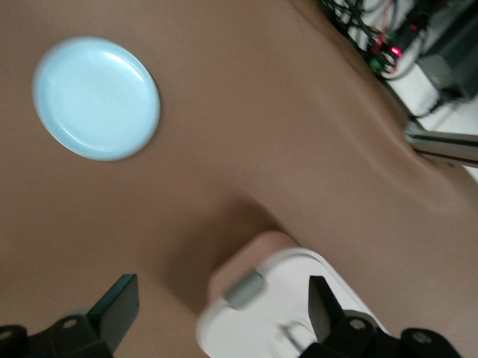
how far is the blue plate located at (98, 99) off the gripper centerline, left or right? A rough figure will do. Left 0.23 meters.
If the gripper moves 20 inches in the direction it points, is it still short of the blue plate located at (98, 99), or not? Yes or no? No.
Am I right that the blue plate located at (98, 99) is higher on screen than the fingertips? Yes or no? Yes.
